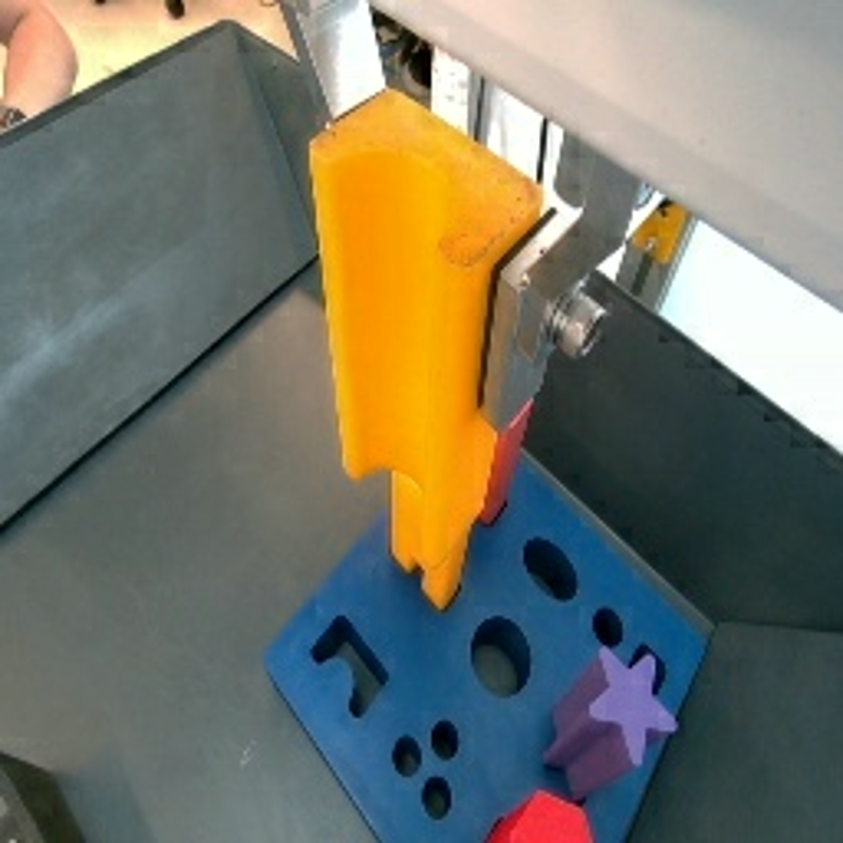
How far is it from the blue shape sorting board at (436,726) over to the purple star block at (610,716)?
Around 13.1 cm.

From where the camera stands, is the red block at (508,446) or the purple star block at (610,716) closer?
The purple star block is in front.

